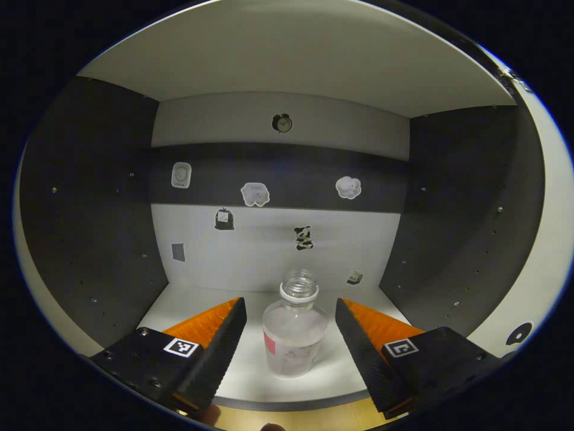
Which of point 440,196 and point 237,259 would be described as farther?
point 237,259

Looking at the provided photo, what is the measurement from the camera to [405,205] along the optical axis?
32.9 centimetres

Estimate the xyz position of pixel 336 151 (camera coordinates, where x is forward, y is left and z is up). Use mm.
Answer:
(304, -84, 125)

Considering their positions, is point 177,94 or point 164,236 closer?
point 177,94

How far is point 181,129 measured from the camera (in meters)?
0.277

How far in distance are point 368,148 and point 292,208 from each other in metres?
0.186

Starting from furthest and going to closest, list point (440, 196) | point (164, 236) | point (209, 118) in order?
point (164, 236) > point (209, 118) > point (440, 196)

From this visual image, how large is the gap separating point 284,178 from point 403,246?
274mm

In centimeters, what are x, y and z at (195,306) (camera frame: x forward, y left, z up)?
(30.1, 17.9, -19.9)

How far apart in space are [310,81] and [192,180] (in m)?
0.272

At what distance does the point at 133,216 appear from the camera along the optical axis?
0.247 m

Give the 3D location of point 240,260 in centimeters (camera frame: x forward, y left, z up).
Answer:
(35.3, 9.1, -9.9)

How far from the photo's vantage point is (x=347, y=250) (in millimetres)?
357

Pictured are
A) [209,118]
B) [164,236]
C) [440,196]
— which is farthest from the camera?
[164,236]

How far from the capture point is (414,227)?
0.299 metres

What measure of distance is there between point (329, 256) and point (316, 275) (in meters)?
0.053

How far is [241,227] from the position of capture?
335 millimetres

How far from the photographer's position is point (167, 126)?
27.2cm

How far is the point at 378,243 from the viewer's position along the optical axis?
1.172ft

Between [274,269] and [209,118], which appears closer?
[209,118]

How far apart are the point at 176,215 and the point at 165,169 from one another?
0.103m

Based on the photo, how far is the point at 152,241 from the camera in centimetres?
31.1

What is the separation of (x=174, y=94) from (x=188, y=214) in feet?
0.876
